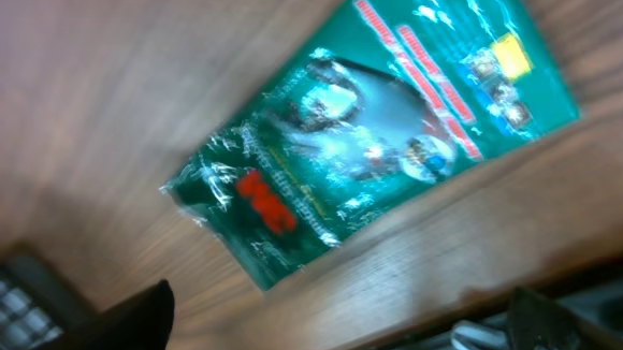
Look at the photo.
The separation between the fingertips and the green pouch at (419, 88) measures 16.2cm.
